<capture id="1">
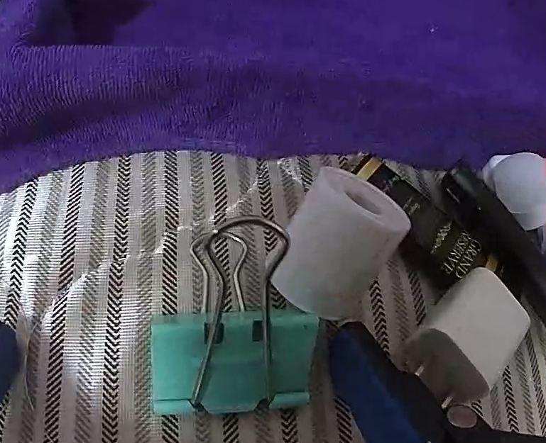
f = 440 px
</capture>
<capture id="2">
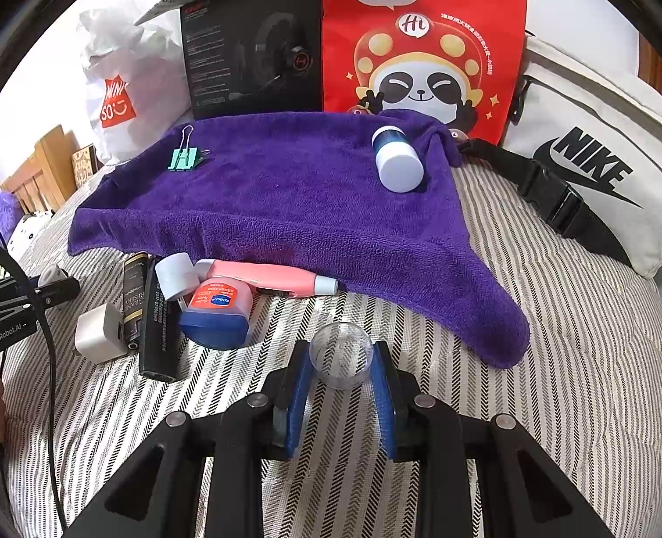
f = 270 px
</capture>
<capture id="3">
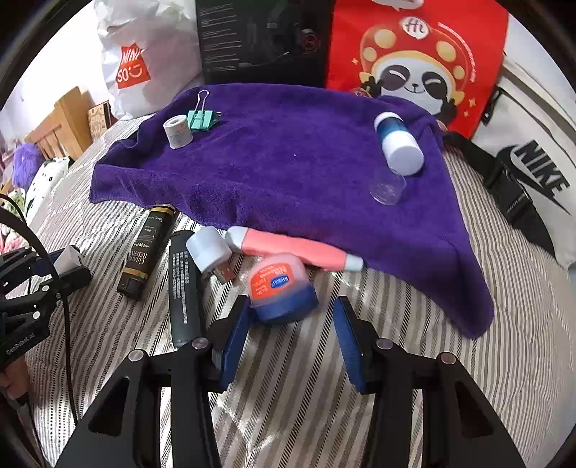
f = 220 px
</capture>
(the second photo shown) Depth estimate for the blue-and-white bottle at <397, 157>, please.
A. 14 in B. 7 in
B

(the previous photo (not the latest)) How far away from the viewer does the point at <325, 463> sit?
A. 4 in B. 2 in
A

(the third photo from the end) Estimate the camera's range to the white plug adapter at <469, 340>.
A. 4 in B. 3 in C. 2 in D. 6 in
A

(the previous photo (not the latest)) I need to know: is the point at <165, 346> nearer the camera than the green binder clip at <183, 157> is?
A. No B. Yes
B

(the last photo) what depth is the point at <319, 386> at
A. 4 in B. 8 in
A

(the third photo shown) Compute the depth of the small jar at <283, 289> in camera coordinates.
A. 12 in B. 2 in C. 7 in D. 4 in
D

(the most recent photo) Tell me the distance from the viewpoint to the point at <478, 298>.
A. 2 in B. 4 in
B

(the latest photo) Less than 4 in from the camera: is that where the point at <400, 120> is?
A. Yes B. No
B

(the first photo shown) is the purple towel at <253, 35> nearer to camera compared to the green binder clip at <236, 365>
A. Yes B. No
B

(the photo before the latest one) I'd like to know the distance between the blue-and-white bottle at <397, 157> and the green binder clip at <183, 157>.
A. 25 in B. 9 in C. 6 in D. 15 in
B

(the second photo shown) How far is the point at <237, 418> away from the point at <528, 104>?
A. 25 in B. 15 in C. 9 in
B

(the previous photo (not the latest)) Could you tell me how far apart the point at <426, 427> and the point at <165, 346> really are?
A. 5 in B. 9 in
A

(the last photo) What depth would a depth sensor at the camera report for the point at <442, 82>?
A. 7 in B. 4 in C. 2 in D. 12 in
A

